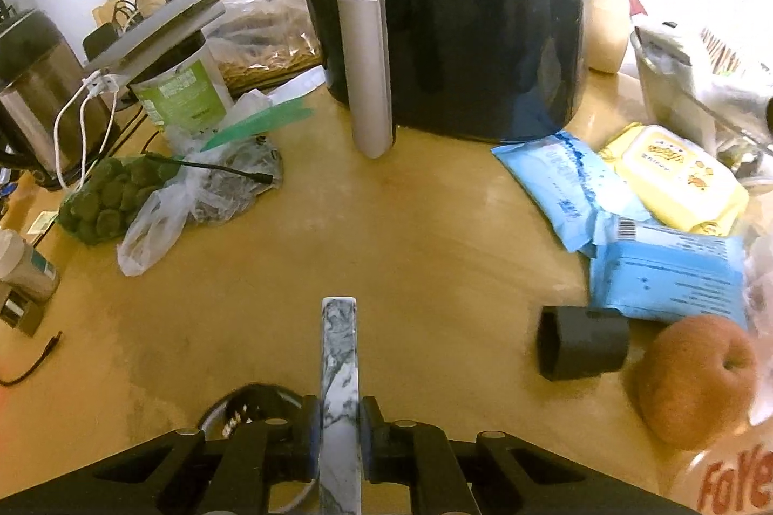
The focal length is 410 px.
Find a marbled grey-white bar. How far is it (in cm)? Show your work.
Location: (346, 444)
Opposite edges: (324, 406), (358, 406)
Span in pixels = 358 - 324 = 34 px
Real span: about 1.0 cm
Depth = focal length * real span / span in pixels = 410 * 1.0 / 34 = 12.1 cm
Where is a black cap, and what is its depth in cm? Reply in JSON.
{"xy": [580, 342], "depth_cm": 18.2}
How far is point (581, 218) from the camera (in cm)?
24.1
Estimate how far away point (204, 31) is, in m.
0.458
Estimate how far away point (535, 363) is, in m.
0.223
